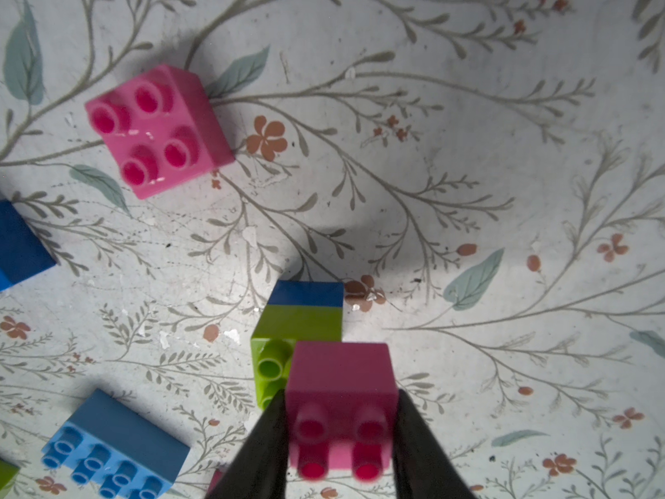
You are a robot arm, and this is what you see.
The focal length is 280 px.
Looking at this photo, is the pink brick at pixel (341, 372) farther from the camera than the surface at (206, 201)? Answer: no
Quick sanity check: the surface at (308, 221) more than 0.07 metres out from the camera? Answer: yes
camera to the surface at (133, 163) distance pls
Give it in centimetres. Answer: about 9.8 centimetres
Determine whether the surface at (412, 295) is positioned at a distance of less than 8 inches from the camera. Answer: yes
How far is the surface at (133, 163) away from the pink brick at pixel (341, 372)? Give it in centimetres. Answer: about 9.4 centimetres
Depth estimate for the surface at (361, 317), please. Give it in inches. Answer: about 5.4 inches
